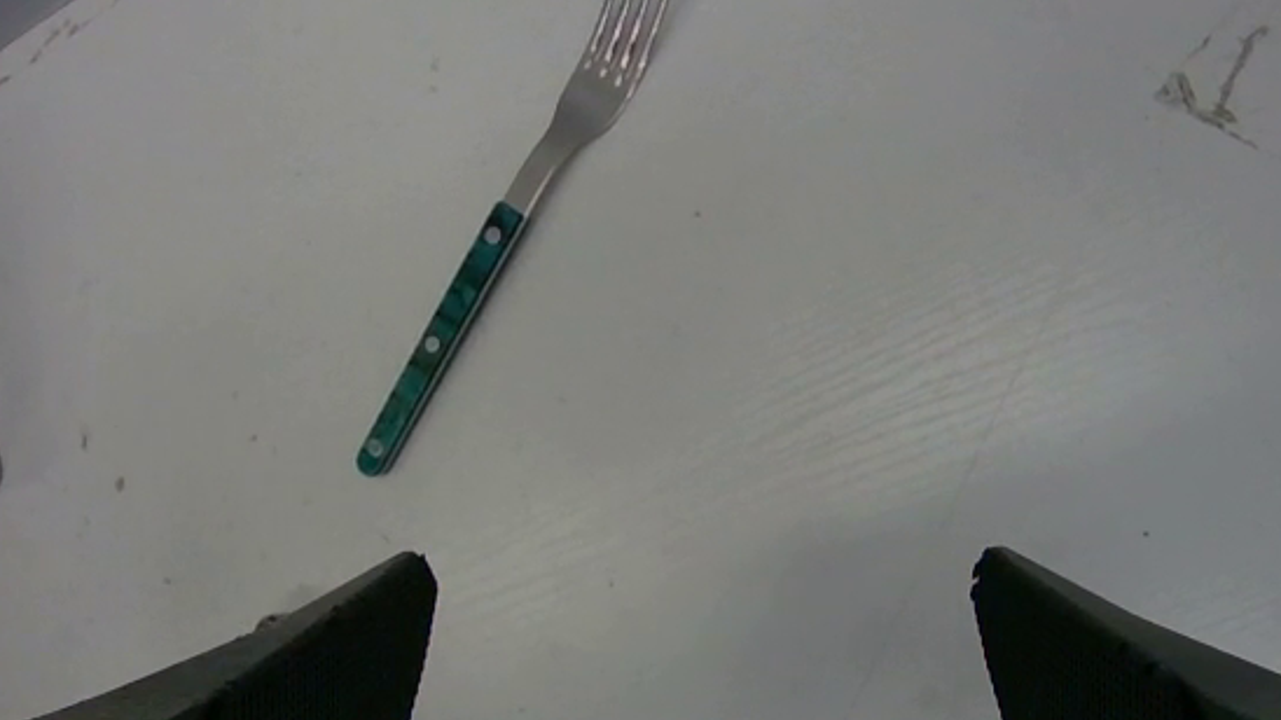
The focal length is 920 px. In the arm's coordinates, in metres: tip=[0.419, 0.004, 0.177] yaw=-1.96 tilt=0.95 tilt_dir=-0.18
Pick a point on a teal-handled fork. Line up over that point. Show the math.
Teal-handled fork: at (613, 64)
Spot straight below the gripper: (848, 517)
Gap right in the picture ≈ -0.081 m
Gap up in the picture ≈ 0.163 m
Picture right, in the arm's axes = (cos(yaw), sin(yaw)) = (cos(-1.96), sin(-1.96)) = (-0.379, -0.925)
Picture up, in the arm's axes = (-sin(yaw), cos(yaw)) = (0.925, -0.379)
Move = gap right * picture right + gap up * picture up = -0.081 * (-0.379, -0.925) + 0.163 * (0.925, -0.379) = (0.181, 0.013) m
New position = tip + move = (0.419, 0.004) + (0.181, 0.013) = (0.600, 0.017) m
Length of the move = sqrt(0.181^2 + 0.013^2) = 0.181 m
Lined up to begin with (within 0.02 m)? 0.181 >= 0.02, so no
